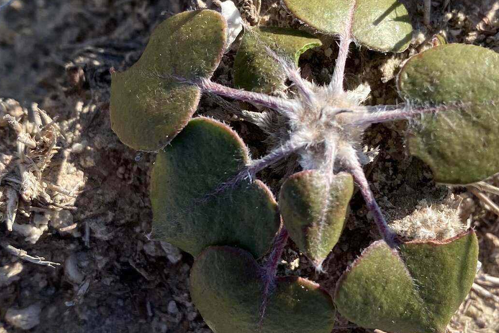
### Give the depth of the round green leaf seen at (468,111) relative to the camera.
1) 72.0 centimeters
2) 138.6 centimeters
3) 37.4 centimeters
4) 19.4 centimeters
4) 19.4 centimeters

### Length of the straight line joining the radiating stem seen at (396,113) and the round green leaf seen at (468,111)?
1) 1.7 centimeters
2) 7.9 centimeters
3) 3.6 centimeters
1) 1.7 centimeters

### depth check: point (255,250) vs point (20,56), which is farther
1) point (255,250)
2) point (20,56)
2) point (20,56)

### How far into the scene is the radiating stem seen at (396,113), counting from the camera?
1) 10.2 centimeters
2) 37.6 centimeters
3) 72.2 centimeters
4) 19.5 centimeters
4) 19.5 centimeters

